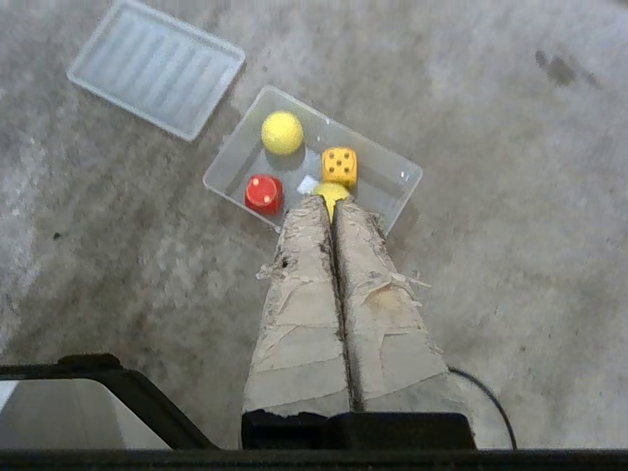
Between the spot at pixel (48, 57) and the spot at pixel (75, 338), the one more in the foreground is the spot at pixel (75, 338).
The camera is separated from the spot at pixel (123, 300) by 63.9 cm.
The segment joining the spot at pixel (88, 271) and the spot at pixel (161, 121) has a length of 27.3 cm.
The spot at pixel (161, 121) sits 69.3 cm from the camera.
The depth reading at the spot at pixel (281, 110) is 64.5 cm.
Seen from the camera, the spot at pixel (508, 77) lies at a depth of 69.2 cm.
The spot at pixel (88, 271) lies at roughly 65.0 cm from the camera.
